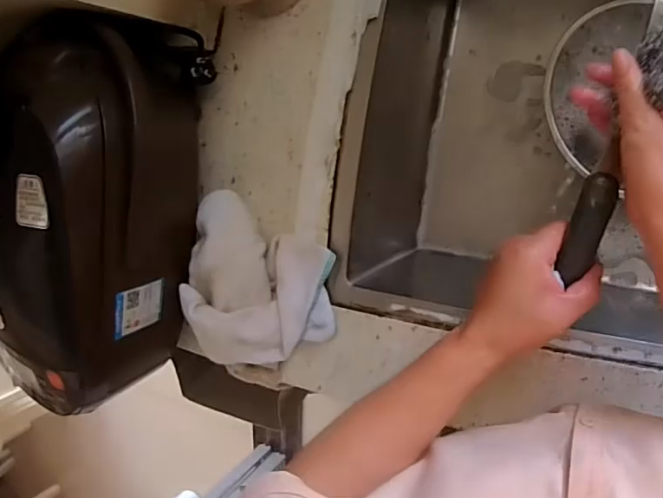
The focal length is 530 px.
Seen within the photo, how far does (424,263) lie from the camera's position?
0.70m

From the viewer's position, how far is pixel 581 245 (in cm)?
33.0

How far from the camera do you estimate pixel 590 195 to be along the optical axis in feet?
1.05

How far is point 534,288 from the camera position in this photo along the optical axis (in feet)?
1.10

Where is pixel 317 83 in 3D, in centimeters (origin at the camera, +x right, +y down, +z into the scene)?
(-1.9, -15.4, 48.8)

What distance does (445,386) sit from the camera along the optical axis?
360 millimetres

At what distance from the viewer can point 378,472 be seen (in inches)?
14.03

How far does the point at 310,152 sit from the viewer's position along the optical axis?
501mm

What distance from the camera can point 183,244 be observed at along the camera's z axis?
19.95 inches

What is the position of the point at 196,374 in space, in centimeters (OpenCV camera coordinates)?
(-21.9, 18.8, 80.1)

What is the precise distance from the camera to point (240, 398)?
824mm
